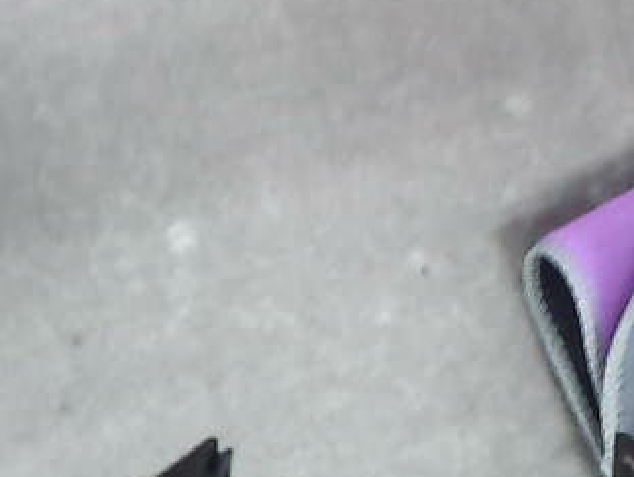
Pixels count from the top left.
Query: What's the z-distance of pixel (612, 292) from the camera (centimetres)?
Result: 29.6 centimetres
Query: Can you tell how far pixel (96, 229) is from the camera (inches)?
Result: 11.6 inches
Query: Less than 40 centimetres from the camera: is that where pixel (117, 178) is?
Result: Yes
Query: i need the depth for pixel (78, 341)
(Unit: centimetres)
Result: 28.9 centimetres
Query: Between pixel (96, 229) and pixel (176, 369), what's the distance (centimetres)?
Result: 5.0 centimetres
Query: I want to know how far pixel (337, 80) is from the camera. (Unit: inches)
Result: 12.4 inches
